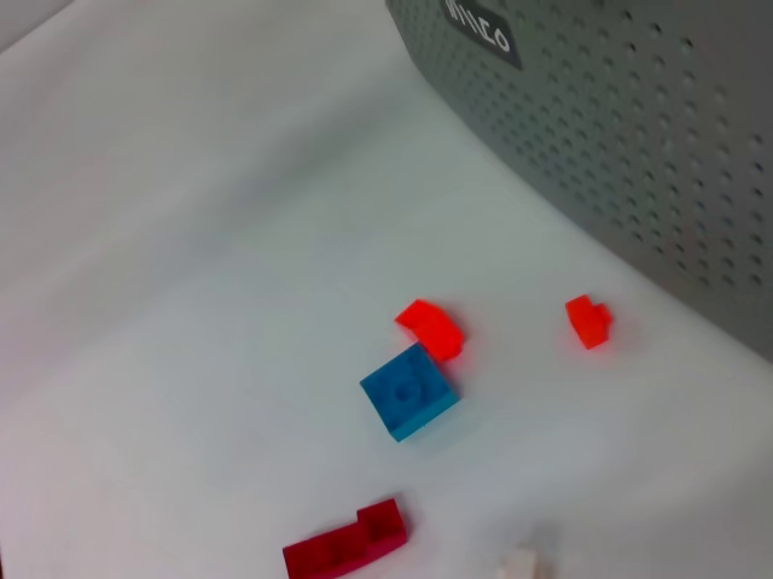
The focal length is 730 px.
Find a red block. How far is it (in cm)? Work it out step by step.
Pixel: (428, 322)
Edges: (420, 343), (447, 315)
Span in pixels = √((447 - 420)² + (343 - 315)²) = 39 px
True span ≈ 1.8 cm
Distance from the camera = focal length · true span / span in pixels = 730 · 1.8 / 39 = 33.7 cm
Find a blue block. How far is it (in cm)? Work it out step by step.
Pixel: (408, 392)
Edges: (378, 413), (438, 371)
Span in pixels = √((438 - 378)² + (413 - 371)²) = 73 px
True span ≈ 3.2 cm
Distance from the camera = focal length · true span / span in pixels = 730 · 3.2 / 73 = 32.0 cm
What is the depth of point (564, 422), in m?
0.290
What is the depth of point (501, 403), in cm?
30.5
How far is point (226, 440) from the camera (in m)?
0.349
